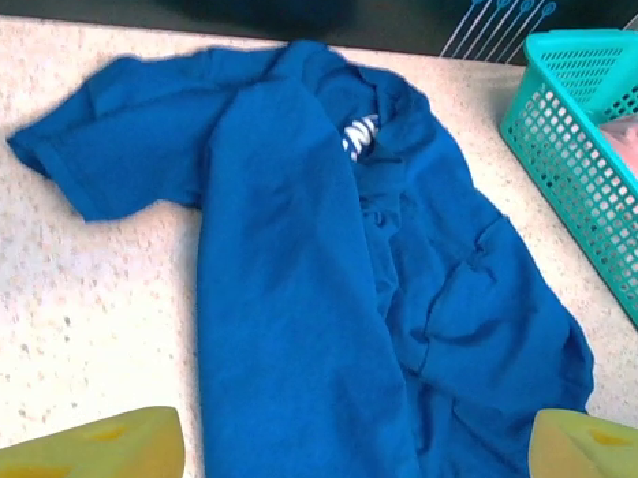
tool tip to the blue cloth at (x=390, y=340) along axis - 8.7 in.
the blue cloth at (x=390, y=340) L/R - Right.
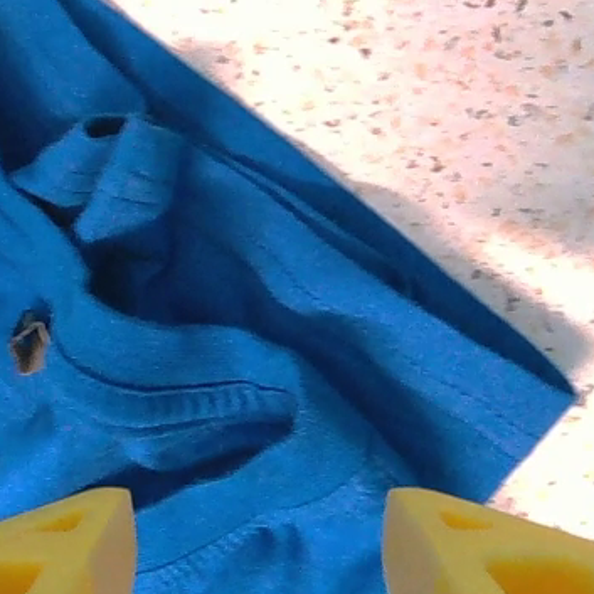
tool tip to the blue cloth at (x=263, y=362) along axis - 2.0 in.
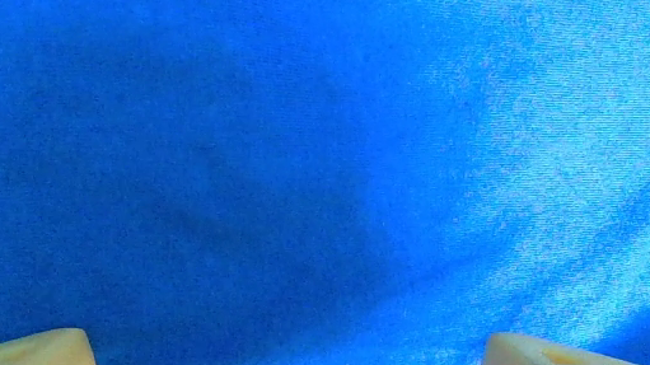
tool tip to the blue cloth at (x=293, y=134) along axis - 0.9 in.
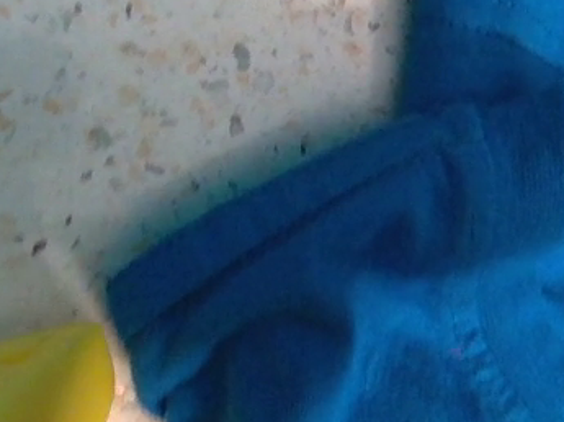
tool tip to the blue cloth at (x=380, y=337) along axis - 0.2 in.
